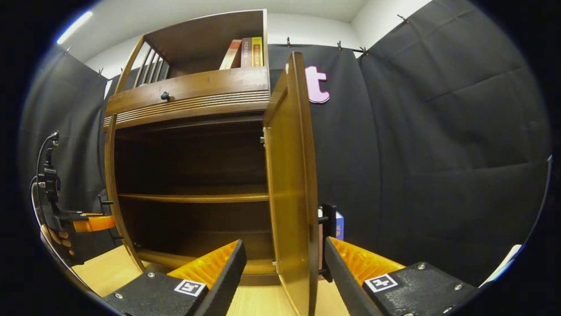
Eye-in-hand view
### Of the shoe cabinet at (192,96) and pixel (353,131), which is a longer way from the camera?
pixel (353,131)

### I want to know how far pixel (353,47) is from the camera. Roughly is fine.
114 cm

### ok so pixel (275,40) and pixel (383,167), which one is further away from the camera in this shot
pixel (275,40)

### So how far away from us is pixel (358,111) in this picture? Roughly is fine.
105 cm

